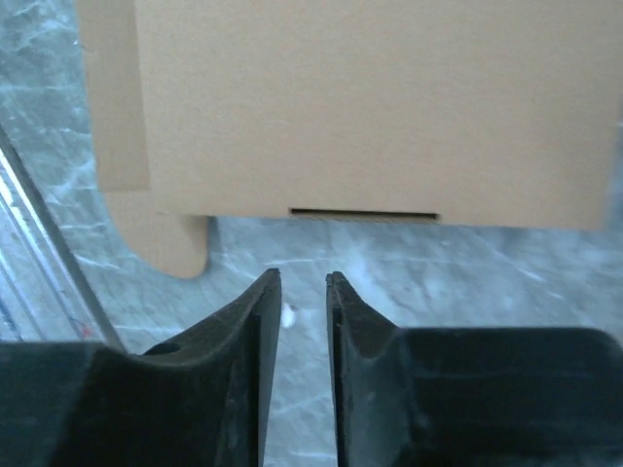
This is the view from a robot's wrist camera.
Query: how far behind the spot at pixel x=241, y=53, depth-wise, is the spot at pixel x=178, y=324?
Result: 10.8 cm.
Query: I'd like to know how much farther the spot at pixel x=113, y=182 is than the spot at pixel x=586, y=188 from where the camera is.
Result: 9.2 cm.
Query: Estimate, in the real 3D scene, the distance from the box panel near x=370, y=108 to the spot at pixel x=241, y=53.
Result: 5.2 cm.
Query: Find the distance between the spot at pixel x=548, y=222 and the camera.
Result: 14.4 cm.
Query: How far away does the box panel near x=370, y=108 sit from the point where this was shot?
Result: 14.2 cm.
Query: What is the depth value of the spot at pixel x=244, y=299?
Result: 11.0 cm.
